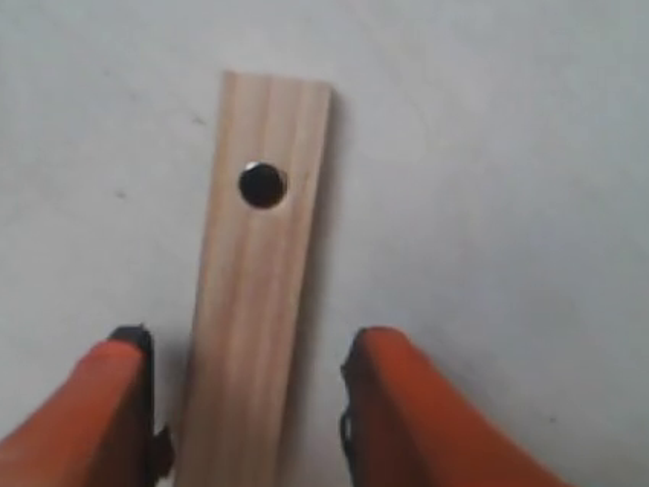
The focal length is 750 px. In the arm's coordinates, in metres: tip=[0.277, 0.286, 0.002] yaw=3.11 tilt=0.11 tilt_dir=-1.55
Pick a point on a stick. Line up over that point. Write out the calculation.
Stick: at (274, 118)
Where the gripper would land: (257, 378)
Offset right in the picture ≈ 0.002 m
Offset up in the picture ≈ 0.042 m
Picture right, in the arm's axes = (cos(yaw), sin(yaw)) = (cos(3.11), sin(3.11)) = (-1.000, 0.032)
Picture up, in the arm's axes = (-sin(yaw), cos(yaw)) = (-0.032, -1.000)
Move = offset right × picture right + offset up × picture up = 0.002 × (-1.000, 0.032) + 0.042 × (-0.032, -1.000) = (-0.003, -0.042) m
Target = tip + move = (0.277, 0.286) + (-0.003, -0.042) = (0.274, 0.244) m
Length of the move = √((-0.003)² + (-0.042)²) = 0.042 m
Already lined up (within 0.02 m)? 0.042 ≥ 0.02, so no
